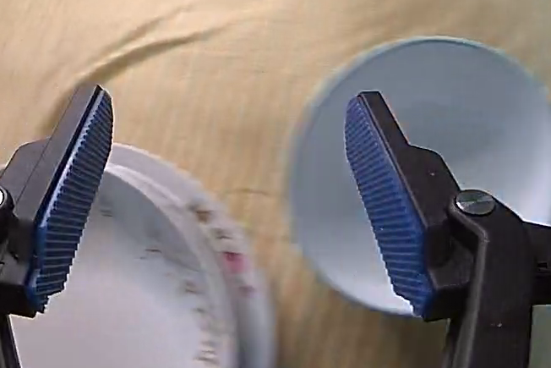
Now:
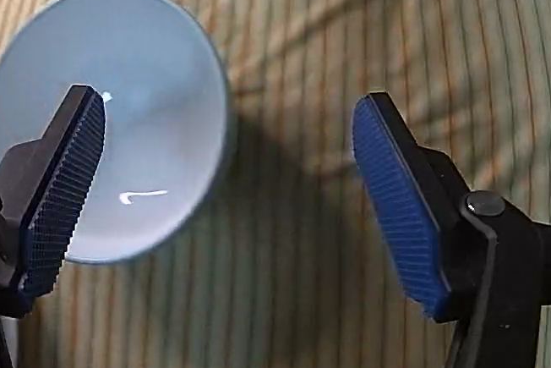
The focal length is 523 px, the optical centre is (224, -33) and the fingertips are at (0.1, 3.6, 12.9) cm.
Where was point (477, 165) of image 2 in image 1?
out of view
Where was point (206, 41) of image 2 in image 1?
[544, 101]
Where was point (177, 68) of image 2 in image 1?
[501, 125]
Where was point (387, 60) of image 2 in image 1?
out of view
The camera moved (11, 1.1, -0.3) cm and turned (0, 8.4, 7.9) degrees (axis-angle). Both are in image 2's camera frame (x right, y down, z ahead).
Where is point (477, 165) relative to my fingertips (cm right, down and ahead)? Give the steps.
In image 1: out of view, so can't triangulate
Depth ≈ 18.6 cm
Right of the camera ≈ 10.4 cm
Down from the camera ≈ 8.2 cm
Offset = (right, down, depth) - fingertips = (10.4, 8.2, 18.6) - (0.1, 3.6, 12.9) = (10.3, 4.6, 5.7) cm
Between the fingers? no
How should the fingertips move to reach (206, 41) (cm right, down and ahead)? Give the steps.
In image 1: (544, 101)
Lens distortion: too large to triangulate
Depth ≈ 18.1 cm
Right of the camera = (x - centre x) * depth / focal length = (206 - 224) * 18.1 / 523 = -0.6 cm
Down from the camera = (y - centre y) * depth / focal length = (41 - (-33)) * 18.1 / 523 = 2.6 cm
Offset = (right, down, depth) - fingertips = (-0.6, 2.6, 18.1) - (0.1, 3.6, 12.9) = (-0.7, -1.0, 5.2) cm
Between the fingers? no
